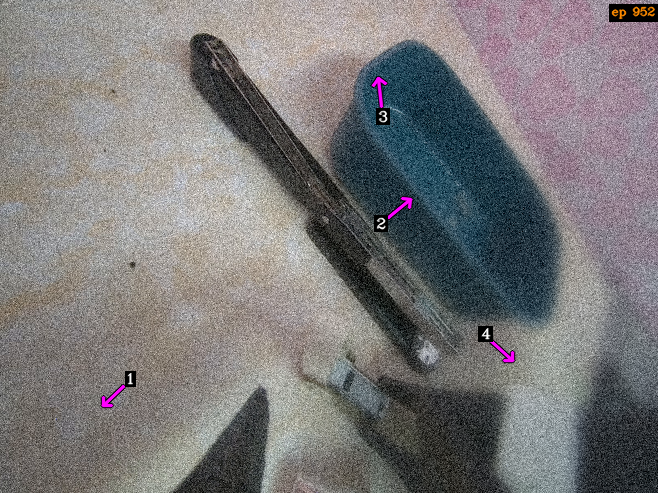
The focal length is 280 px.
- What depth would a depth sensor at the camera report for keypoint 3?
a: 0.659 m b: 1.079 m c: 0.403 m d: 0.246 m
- d: 0.246 m
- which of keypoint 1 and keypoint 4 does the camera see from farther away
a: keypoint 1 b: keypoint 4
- b: keypoint 4
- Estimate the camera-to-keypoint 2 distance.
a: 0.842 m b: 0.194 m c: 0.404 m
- b: 0.194 m
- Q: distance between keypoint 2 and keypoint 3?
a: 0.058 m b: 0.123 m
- b: 0.123 m
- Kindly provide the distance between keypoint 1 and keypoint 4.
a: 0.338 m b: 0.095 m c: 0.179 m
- a: 0.338 m
